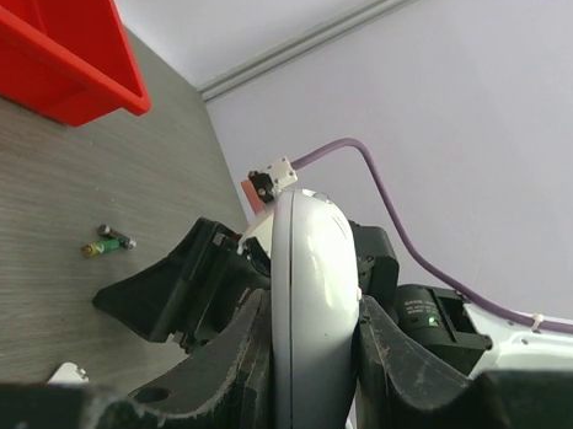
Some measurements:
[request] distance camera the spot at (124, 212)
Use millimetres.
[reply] 512
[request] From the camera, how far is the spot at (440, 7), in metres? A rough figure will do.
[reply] 0.92
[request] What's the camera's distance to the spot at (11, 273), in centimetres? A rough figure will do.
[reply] 34
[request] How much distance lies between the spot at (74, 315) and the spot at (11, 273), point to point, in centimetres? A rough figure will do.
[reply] 6
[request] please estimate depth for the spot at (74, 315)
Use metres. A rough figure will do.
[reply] 0.37
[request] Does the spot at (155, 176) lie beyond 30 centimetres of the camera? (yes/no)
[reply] yes
